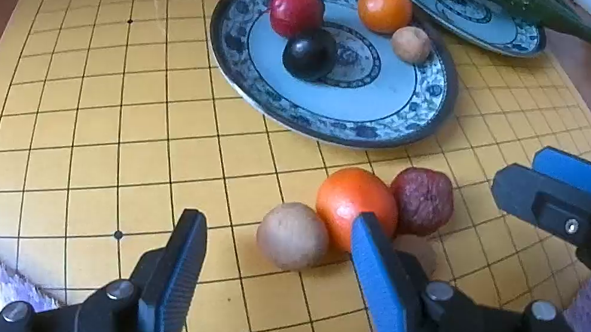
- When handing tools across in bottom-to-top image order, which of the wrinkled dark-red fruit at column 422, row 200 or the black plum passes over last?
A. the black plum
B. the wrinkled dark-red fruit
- A.
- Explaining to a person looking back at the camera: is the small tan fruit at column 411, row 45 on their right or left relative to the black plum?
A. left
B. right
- A.
